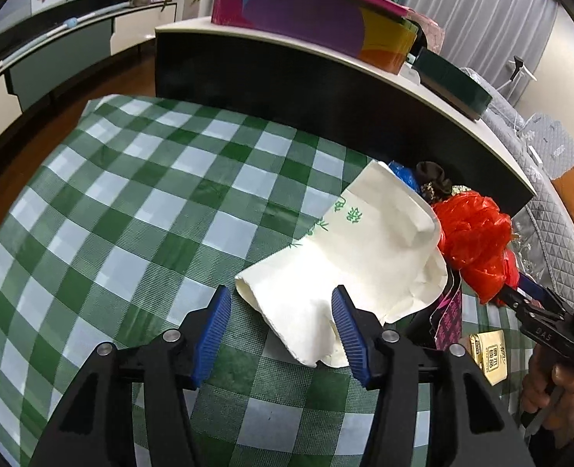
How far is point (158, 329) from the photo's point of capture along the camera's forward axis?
11.7 centimetres

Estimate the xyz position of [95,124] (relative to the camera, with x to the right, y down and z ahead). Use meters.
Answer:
(-0.211, -0.119, 0.178)

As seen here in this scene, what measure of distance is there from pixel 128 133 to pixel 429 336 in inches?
12.71

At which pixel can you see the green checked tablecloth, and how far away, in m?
[127,218], 0.150 m

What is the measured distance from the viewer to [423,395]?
12.8 cm

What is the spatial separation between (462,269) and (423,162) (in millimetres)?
130

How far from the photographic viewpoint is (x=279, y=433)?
10.1cm

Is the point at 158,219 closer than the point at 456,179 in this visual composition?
Yes

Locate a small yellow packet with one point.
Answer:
[489,353]

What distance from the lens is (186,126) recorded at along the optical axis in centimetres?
22.1

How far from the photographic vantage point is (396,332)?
0.076 metres

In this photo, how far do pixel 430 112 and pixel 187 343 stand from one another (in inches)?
11.30

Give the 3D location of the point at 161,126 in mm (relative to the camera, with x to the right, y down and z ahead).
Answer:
(-134, -114, 212)

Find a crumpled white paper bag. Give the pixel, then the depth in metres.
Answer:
(360, 256), 0.161 metres

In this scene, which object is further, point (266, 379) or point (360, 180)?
point (360, 180)

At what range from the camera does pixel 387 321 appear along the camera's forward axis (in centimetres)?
14.3

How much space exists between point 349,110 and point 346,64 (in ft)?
0.172

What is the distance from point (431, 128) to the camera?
215 millimetres

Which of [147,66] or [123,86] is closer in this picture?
[123,86]

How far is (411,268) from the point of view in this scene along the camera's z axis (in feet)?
0.468

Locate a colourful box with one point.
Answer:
(305, 20)
